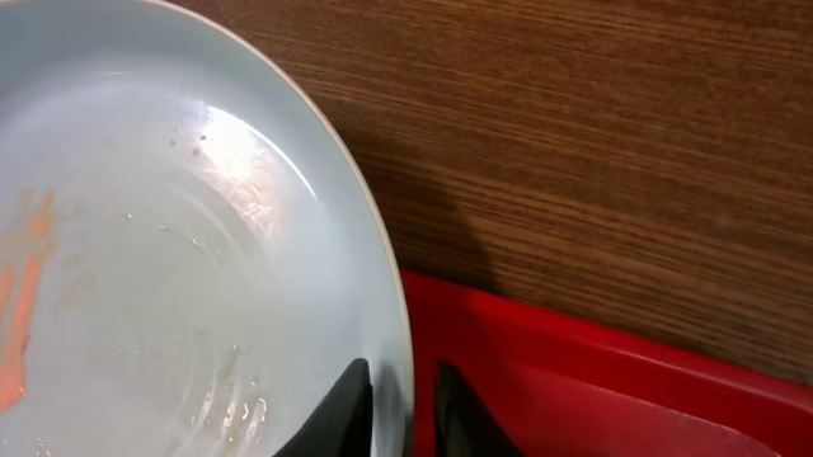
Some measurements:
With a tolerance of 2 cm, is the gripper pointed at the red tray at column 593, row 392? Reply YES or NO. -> NO
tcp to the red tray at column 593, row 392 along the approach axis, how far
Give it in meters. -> 0.008
